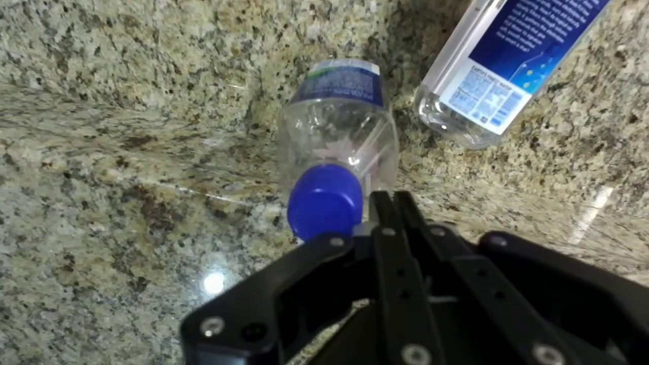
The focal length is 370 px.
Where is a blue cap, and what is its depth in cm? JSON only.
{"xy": [324, 203], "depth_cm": 13.9}
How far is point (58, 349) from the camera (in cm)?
30.5
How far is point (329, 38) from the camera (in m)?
0.284
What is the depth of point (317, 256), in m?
0.114
